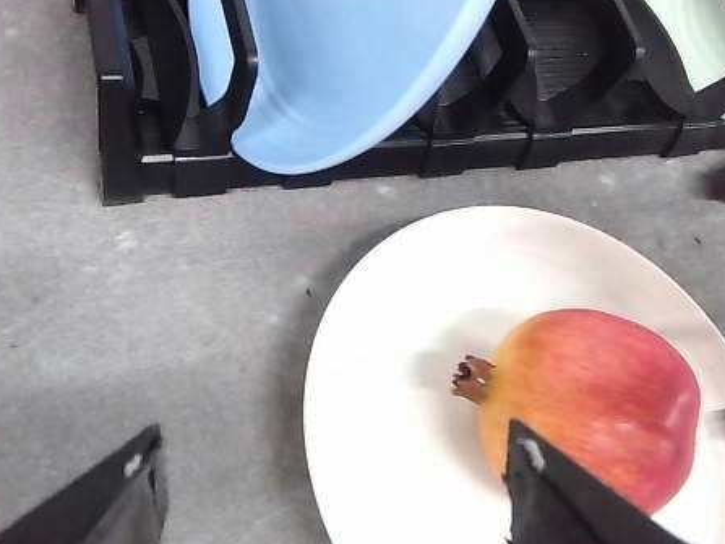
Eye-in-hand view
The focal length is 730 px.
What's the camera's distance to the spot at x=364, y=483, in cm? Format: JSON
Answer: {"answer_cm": 28.5}
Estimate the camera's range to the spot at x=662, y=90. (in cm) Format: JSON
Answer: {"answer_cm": 40.2}
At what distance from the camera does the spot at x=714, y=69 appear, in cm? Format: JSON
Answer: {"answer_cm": 41.3}
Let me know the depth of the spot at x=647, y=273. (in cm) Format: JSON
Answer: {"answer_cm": 35.2}
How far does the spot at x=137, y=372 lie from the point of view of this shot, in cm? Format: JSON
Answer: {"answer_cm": 28.4}
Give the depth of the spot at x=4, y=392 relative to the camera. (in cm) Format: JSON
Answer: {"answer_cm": 26.7}
